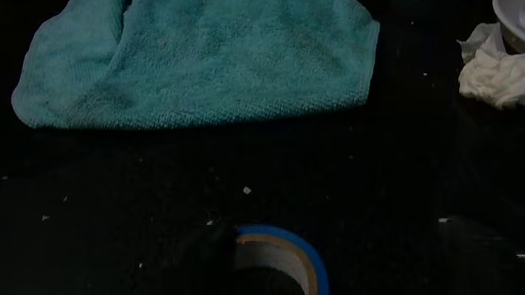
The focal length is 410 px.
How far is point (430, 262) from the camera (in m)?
0.161
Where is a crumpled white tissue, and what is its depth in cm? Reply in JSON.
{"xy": [501, 77], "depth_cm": 23.3}
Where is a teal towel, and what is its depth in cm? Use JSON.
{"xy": [202, 48], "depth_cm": 26.0}
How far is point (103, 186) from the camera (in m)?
0.198
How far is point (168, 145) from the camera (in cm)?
21.9
